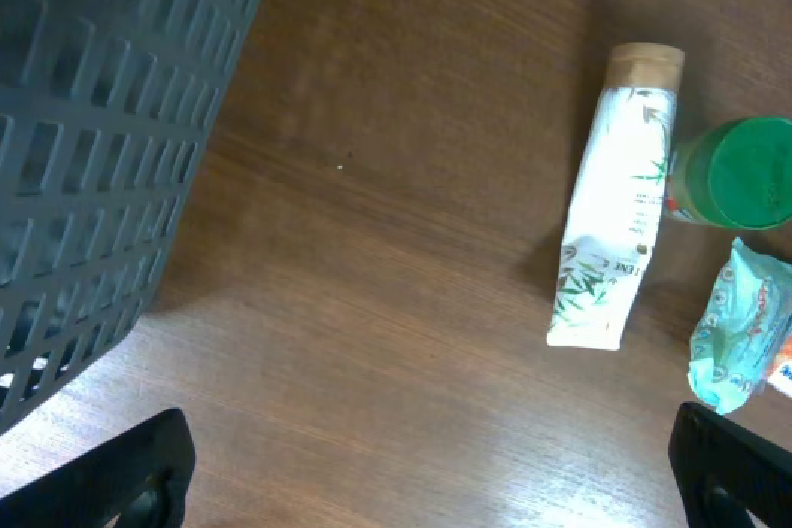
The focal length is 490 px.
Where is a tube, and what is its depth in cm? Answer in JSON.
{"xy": [615, 215], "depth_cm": 32.3}
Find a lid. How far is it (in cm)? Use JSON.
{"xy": [764, 163], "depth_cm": 28.0}
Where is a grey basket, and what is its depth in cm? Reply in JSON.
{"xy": [94, 69], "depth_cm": 17.1}
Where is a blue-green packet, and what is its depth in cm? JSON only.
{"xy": [759, 284], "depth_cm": 33.6}
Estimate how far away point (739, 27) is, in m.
0.349
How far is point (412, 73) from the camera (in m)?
0.346
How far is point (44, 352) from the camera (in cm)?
22.2
